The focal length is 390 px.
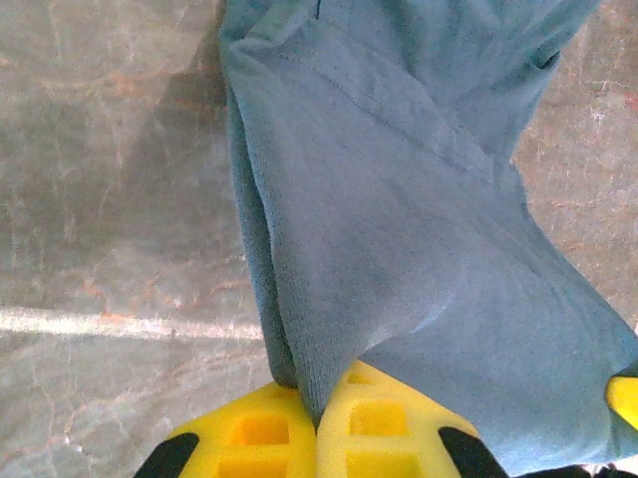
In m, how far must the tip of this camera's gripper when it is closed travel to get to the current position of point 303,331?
0.020

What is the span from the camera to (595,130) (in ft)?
1.299

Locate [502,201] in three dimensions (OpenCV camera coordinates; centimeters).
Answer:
(14.3, -2.9, 29.6)

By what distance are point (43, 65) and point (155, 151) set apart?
1.94 inches

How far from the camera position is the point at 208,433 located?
6.3cm

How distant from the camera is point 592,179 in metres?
0.417

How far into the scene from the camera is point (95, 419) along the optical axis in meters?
0.185

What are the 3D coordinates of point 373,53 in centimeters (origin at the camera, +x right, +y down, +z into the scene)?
(3.3, -10.4, 21.6)

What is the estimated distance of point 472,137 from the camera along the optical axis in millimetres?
276

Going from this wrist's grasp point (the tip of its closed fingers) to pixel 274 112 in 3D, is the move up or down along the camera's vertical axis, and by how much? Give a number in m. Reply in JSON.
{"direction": "up", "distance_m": 0.087}

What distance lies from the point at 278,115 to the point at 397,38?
0.113 metres

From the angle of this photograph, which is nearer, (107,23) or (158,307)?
(107,23)

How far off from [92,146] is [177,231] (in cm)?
5.1

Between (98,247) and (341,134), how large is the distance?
0.124m

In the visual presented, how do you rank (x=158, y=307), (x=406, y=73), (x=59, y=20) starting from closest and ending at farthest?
(x=59, y=20) < (x=158, y=307) < (x=406, y=73)

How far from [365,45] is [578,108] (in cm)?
27.1

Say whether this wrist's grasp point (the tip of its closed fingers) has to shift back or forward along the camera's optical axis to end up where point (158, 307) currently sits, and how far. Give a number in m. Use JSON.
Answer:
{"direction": "forward", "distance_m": 0.096}

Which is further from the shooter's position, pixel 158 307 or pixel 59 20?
pixel 158 307

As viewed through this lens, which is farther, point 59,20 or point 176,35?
point 176,35

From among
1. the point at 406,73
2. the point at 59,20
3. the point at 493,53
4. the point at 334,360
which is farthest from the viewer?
the point at 493,53

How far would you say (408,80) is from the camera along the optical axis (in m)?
0.232

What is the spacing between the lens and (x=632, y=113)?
435mm

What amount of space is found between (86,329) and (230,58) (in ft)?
0.437

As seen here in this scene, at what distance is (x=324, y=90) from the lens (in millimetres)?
193

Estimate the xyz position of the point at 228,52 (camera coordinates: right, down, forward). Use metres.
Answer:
(-0.035, -0.077, 0.159)

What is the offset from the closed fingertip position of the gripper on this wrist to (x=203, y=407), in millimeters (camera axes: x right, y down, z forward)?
(-62, 58, 122)

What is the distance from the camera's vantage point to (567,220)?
1.332ft
